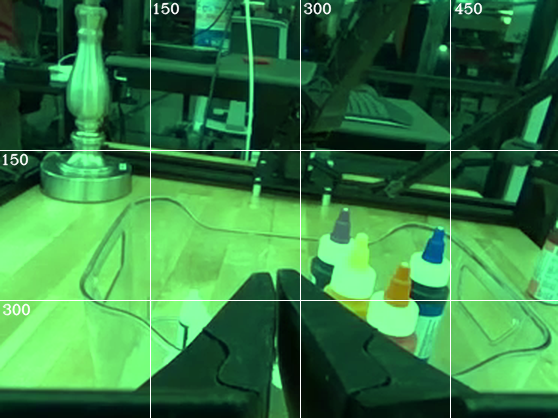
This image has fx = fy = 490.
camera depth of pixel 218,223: 62cm
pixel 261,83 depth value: 108cm
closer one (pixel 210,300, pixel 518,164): pixel 210,300
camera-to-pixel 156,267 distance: 49cm
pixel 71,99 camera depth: 63cm
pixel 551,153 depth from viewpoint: 52cm
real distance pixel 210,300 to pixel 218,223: 19cm
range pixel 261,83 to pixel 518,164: 67cm
